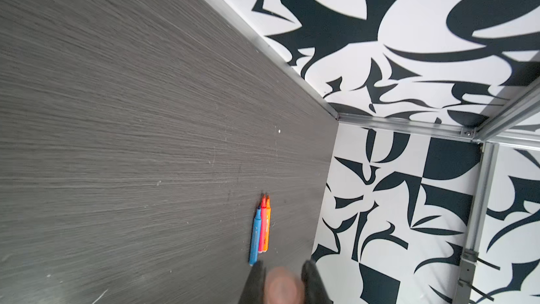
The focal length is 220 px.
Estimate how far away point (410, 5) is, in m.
0.269
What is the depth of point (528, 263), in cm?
57.5
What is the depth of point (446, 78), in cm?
42.3
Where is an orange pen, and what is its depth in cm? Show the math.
Pixel: (268, 208)
Opposite edges: (264, 251), (268, 195)
Size in the image = √((268 − 264)² + (251 − 195)²) = 56 px
Actual size ≈ 11.9 cm
Depth = focal length × actual size / size in the image = 220 × 11.9 / 56 = 46.8 cm
